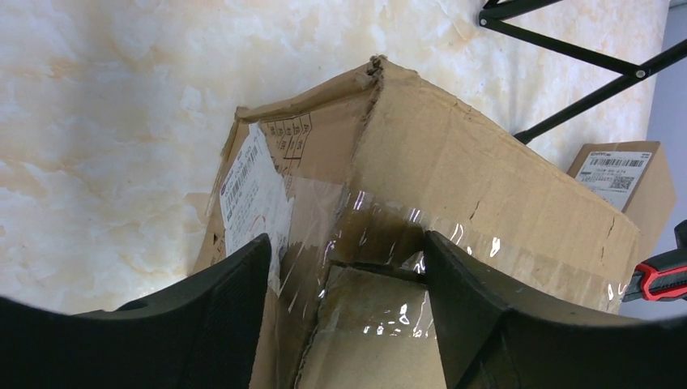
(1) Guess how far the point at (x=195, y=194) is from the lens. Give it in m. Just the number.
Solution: 0.26
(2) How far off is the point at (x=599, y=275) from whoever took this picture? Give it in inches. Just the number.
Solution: 9
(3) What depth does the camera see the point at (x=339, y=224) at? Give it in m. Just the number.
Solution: 0.12
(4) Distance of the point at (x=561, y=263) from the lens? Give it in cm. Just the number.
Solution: 20
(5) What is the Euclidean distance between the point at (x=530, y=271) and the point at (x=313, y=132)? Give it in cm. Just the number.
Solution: 13
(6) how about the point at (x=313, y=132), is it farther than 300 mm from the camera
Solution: no
